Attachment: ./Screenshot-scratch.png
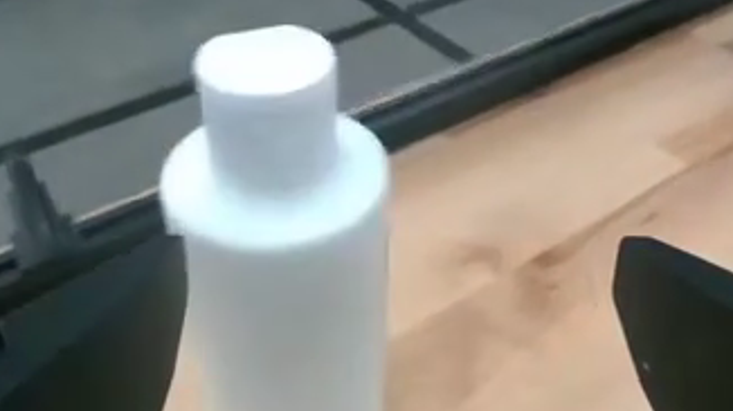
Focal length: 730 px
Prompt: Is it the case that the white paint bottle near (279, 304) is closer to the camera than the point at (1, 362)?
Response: No

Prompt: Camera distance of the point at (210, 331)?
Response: 0.160 m

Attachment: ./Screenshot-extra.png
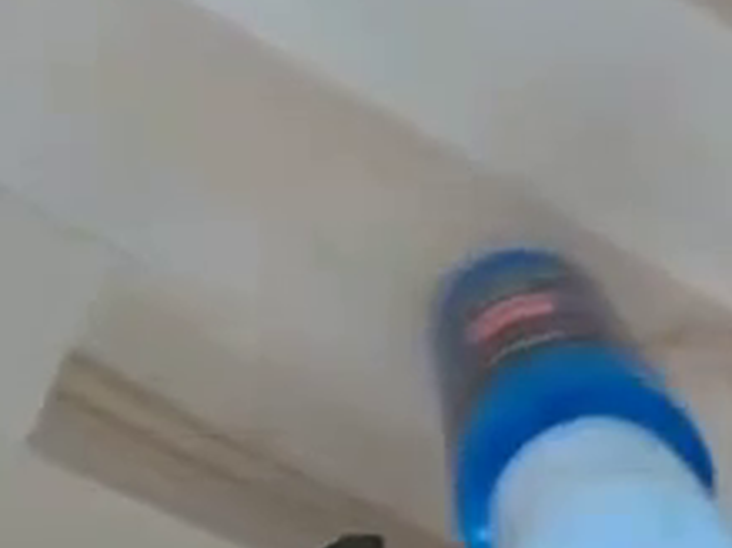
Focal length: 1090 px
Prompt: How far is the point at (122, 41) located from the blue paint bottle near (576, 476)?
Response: 0.119 m

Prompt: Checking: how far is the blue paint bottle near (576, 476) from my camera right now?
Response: 0.116 m

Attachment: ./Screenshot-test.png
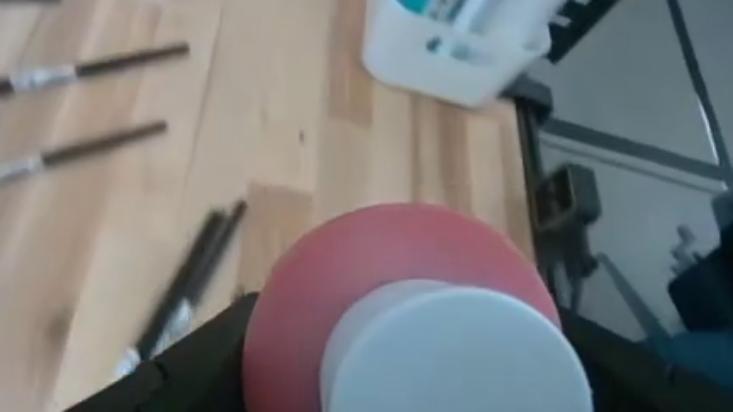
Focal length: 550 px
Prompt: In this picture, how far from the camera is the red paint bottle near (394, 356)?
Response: 0.056 m

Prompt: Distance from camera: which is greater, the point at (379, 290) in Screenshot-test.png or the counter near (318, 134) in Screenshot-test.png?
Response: The counter near (318, 134) in Screenshot-test.png

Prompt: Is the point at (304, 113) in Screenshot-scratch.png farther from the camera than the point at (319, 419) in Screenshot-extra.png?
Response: No

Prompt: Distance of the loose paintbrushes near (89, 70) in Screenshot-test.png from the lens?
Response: 0.383 m

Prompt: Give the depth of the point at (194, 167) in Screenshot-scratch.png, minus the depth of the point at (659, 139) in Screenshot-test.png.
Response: -1.766 m

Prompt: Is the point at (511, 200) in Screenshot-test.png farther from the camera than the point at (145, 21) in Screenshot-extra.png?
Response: Yes

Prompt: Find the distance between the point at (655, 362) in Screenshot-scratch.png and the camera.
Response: 0.099 m

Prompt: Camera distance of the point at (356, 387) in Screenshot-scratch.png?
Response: 0.181 m

